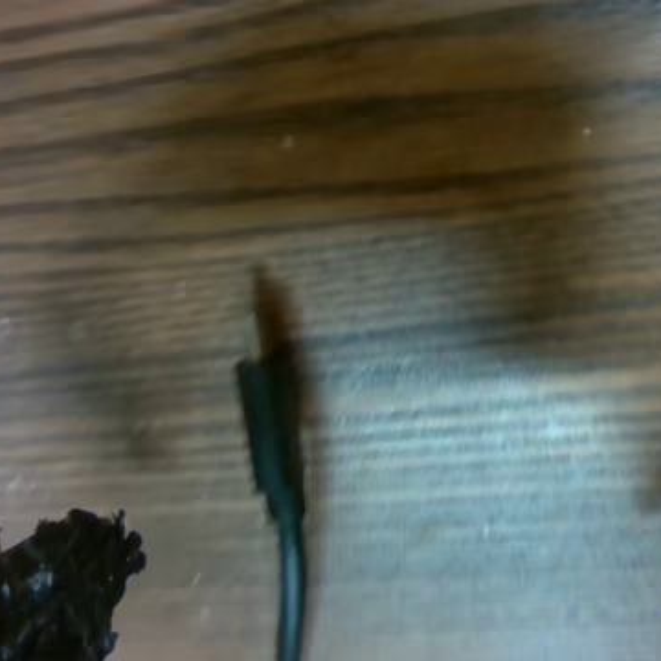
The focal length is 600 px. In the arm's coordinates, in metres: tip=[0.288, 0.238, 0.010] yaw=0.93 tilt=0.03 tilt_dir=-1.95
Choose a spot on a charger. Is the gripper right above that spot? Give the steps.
Charger: pixel (270, 432)
Where the gripper would land: (417, 477)
Error right in the picture ≈ -0.024 m
Error up in the picture ≈ 0.014 m
Picture right, in the arm's axes = (cos(yaw), sin(yaw)) = (cos(0.93), sin(0.93)) = (0.598, 0.802)
Picture up, in the arm's axes = (-sin(yaw), cos(yaw)) = (-0.802, 0.598)
Move = error right × picture right + error up × picture up = -0.024 × (0.598, 0.802) + 0.014 × (-0.802, 0.598) = (-0.026, -0.011) m
New position = tip + move = (0.288, 0.238) + (-0.026, -0.011) = (0.262, 0.227) m
Length of the move = √((-0.026)² + (-0.011)²) = 0.028 m
Lined up (within 0.02 m)? 0.028 ≥ 0.02, so no
